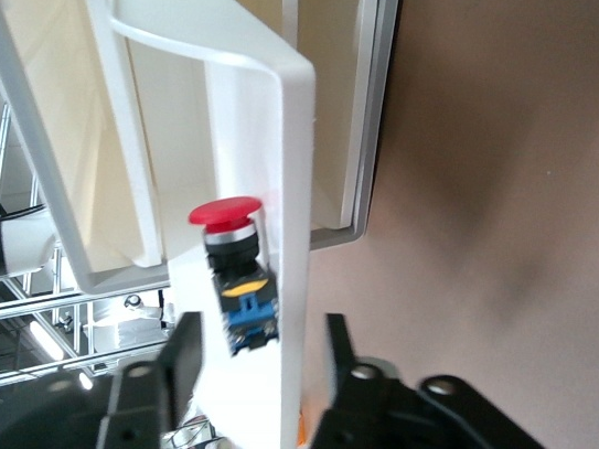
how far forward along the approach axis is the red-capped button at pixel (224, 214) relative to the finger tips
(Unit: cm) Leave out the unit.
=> 5.4
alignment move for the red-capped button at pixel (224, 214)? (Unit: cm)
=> left 2.2, then up 4.5
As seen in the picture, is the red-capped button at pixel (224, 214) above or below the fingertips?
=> above
